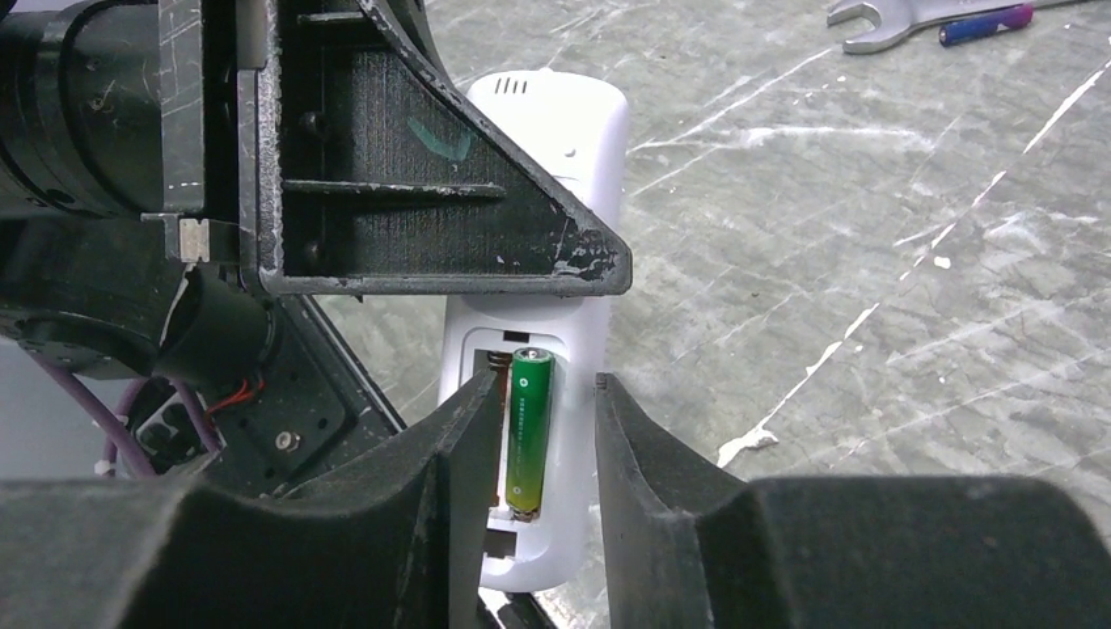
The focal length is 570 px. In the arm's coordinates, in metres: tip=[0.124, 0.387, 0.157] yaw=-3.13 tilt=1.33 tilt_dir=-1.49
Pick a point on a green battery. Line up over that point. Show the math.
Green battery: at (529, 372)
Spot straight below the gripper: (543, 383)
Error right in the picture: about -0.002 m
Error up in the picture: about 0.001 m
Picture right, in the arm's axes = (cos(yaw), sin(yaw)) = (cos(-3.13), sin(-3.13)) = (-1.000, -0.012)
Picture up, in the arm's axes = (-sin(yaw), cos(yaw)) = (0.012, -1.000)
Move = error right * picture right + error up * picture up = -0.002 * (-1.000, -0.012) + 0.001 * (0.012, -1.000) = (0.002, -0.001) m
New position = tip + move = (0.124, 0.387) + (0.002, -0.001) = (0.126, 0.386) m
Length of the move = sqrt(0.002^2 + (-0.001)^2) = 0.002 m
Lined up before the move (within 0.02 m)? 0.002 < 0.02, so yes
